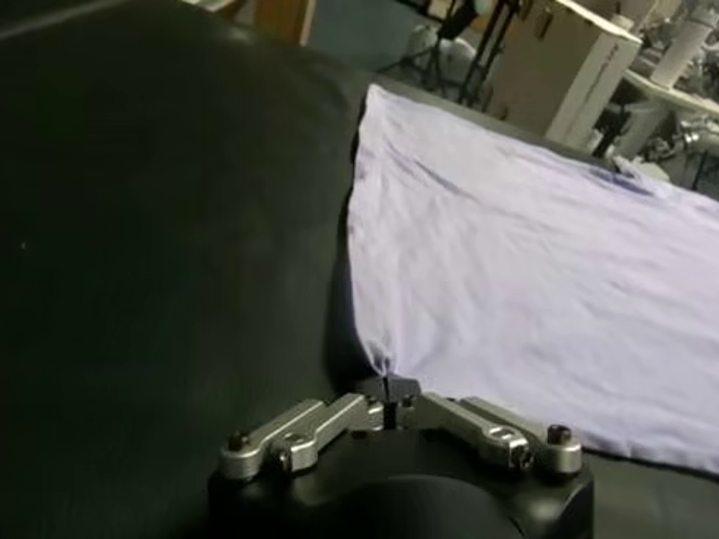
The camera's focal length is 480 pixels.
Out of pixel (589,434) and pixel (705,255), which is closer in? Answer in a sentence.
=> Pixel (589,434) is closer to the camera.
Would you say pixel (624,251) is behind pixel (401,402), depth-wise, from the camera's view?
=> Yes.
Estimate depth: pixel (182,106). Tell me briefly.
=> 38.4 centimetres.
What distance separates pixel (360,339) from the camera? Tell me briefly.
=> Around 24.5 centimetres.
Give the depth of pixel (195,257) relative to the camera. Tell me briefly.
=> Roughly 26.0 centimetres.
